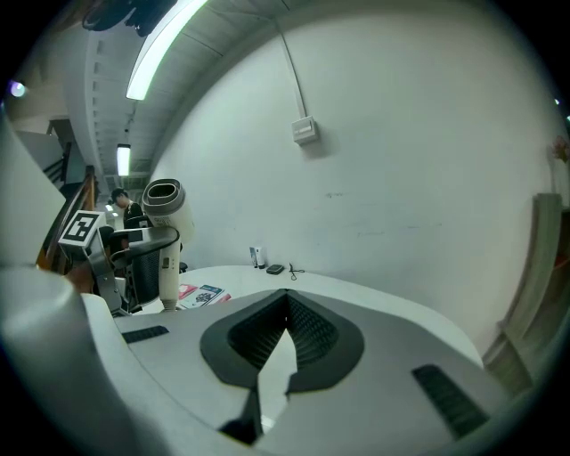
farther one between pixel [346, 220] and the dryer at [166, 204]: pixel [346, 220]
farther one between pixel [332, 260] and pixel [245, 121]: pixel [245, 121]
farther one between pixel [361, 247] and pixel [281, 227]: pixel [281, 227]
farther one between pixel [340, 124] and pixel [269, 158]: pixel [269, 158]
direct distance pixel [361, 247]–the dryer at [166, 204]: 21.2 inches
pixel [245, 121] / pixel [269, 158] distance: 11.8 inches
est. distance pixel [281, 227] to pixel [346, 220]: 10.8 inches
